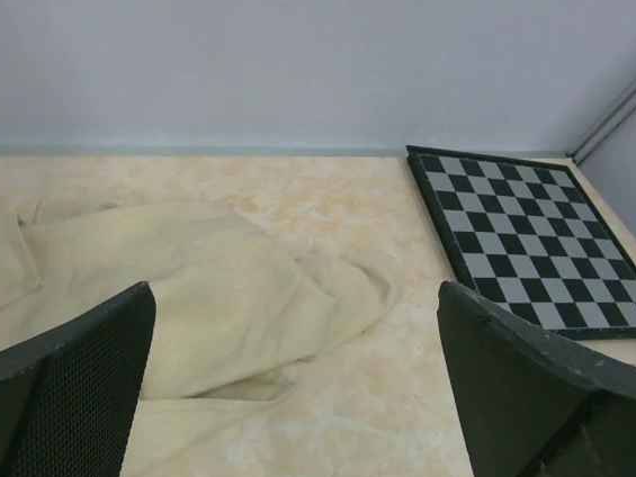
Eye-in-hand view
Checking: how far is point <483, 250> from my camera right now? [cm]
63.7 cm

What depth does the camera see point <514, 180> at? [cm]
76.0 cm

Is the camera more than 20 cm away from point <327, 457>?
Yep

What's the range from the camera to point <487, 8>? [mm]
607 mm

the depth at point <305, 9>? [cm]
52.5 cm

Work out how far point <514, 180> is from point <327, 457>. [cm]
52.5 cm

